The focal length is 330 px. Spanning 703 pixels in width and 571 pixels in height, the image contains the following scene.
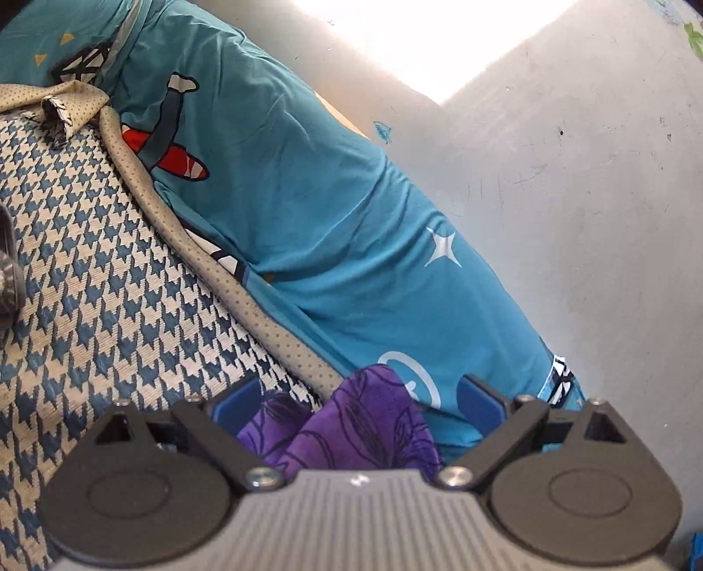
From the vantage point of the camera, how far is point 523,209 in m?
0.33

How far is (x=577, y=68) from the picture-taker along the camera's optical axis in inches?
9.52

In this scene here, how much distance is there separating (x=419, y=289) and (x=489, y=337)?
84 millimetres

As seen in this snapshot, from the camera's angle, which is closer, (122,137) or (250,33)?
(122,137)

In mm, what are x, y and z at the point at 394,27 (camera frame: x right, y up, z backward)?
(41, 326, -282)

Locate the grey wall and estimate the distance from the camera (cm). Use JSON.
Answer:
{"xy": [571, 196], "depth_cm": 30.3}

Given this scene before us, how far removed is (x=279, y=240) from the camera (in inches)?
11.62

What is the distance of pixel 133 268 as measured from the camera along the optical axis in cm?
21.2

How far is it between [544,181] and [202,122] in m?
0.37

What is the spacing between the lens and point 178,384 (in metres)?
0.19

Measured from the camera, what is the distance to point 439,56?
28.6 cm

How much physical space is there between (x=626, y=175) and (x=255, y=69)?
436mm

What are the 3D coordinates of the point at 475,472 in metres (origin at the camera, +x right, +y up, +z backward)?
(0.026, -0.037, -0.062)

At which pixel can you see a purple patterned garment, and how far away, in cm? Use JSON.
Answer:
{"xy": [351, 422], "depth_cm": 20.6}

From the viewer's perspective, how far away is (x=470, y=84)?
11.42 inches

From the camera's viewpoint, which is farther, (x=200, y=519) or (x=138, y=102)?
(x=138, y=102)

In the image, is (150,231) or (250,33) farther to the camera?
(250,33)

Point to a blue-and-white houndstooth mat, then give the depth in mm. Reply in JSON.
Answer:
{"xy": [96, 299], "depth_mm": 175}

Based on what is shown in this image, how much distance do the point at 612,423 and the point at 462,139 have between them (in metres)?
0.33

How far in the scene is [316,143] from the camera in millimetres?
276
